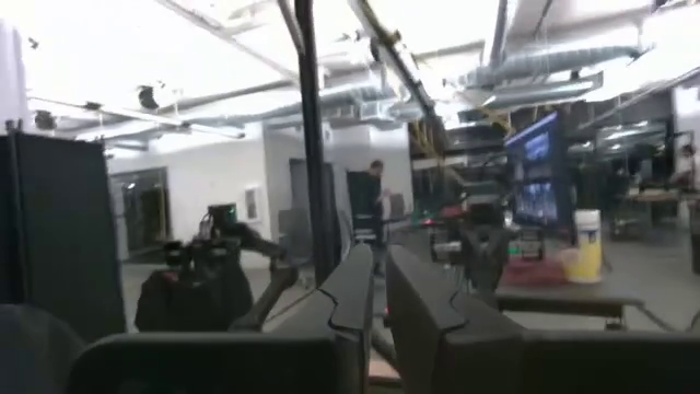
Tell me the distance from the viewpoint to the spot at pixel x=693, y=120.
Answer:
Approximately 15.4ft.
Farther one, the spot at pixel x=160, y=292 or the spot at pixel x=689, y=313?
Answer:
The spot at pixel x=689, y=313.
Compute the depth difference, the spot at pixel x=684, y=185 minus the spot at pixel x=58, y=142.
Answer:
Approximately 9.5ft.
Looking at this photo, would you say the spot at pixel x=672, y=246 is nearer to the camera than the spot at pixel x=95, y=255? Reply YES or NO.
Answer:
NO.
